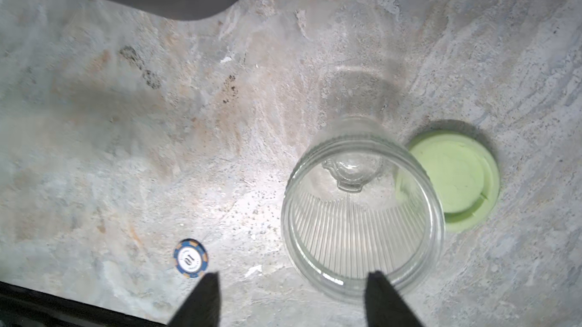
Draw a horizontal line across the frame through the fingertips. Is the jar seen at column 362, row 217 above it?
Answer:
yes
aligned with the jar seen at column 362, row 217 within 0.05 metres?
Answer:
no
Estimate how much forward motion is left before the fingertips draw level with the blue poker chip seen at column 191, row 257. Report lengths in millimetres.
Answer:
152
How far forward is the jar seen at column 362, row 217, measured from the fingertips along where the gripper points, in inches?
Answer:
5.4
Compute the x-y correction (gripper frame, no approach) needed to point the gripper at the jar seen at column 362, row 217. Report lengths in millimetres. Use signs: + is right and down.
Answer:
[68, 101]
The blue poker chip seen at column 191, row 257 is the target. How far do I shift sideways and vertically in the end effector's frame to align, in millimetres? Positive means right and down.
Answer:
[-105, 169]
